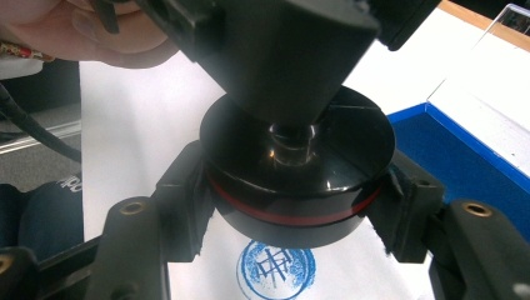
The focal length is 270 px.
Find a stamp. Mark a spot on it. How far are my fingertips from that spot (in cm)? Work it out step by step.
Where the fingertips would meet: pixel (285, 165), depth ≈ 11.2 cm
Stamp: pixel (276, 270), depth ≈ 15.6 cm
Forward = object depth − fingertip depth = 15.6 − 11.2 = 4.4 cm
Right of the fingertips ≈ -0.2 cm
Down from the fingertips ≈ 6.3 cm
Distance = √(forward² + right² + down²) = √(4.4² + (-0.2)² + 6.3²) = 7.7 cm
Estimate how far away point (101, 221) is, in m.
0.173
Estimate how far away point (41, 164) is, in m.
1.056
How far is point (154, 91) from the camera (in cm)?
26.1
